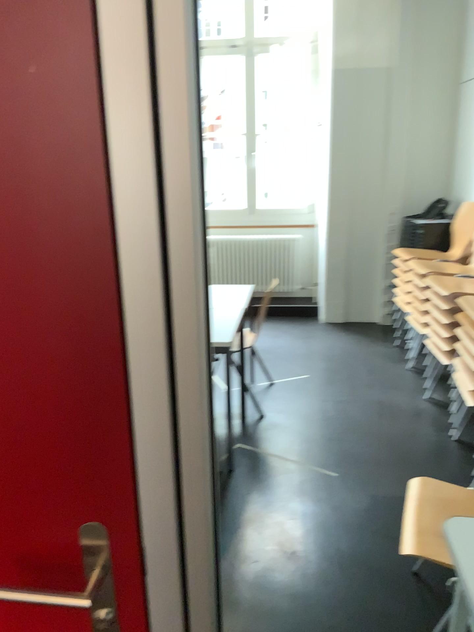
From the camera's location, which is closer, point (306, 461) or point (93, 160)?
point (93, 160)

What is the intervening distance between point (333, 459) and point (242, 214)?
1.65 meters

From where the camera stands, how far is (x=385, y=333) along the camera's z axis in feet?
7.46

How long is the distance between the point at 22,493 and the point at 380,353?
1.82 meters

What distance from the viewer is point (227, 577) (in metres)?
2.10

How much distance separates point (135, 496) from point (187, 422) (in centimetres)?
14

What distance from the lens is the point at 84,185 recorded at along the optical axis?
58 centimetres

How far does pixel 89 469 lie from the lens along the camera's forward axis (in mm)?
690

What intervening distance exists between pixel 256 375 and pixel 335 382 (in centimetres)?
77

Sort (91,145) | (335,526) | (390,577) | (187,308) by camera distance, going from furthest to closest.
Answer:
(335,526) > (390,577) > (187,308) > (91,145)

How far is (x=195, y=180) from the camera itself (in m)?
0.56

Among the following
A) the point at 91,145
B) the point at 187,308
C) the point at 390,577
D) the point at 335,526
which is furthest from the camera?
the point at 335,526

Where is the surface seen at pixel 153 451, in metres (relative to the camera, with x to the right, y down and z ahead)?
(-0.11, 0.18, 0.68)

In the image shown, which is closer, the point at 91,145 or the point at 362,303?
the point at 91,145

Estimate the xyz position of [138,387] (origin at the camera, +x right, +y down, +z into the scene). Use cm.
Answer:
(-12, 10, 65)

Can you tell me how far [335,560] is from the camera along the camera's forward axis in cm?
216

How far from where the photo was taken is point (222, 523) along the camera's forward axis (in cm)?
234

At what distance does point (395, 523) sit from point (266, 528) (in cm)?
57

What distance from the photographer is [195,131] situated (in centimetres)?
54

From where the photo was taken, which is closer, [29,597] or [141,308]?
[141,308]

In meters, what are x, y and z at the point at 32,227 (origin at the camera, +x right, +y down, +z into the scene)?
(-0.23, -0.09, 0.60)

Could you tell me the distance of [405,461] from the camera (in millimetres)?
2617

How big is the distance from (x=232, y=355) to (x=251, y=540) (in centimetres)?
116
